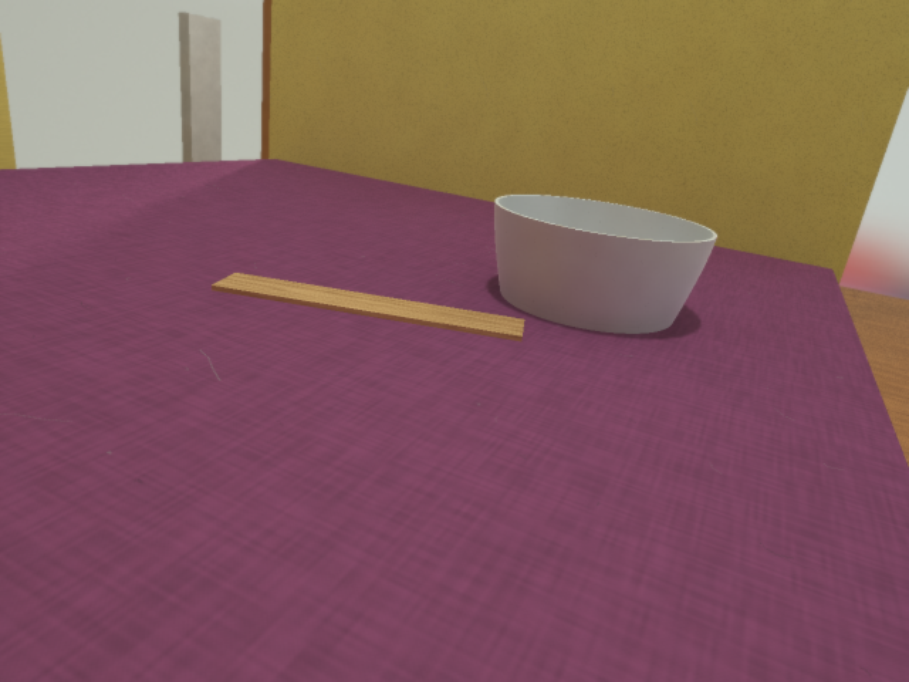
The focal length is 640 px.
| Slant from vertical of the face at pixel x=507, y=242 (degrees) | 11 |
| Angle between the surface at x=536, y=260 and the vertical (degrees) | 12 |
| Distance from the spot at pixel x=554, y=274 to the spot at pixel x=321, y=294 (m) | 0.15 |
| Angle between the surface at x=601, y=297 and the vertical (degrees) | 14 |
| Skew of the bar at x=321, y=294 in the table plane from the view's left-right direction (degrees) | 8 |
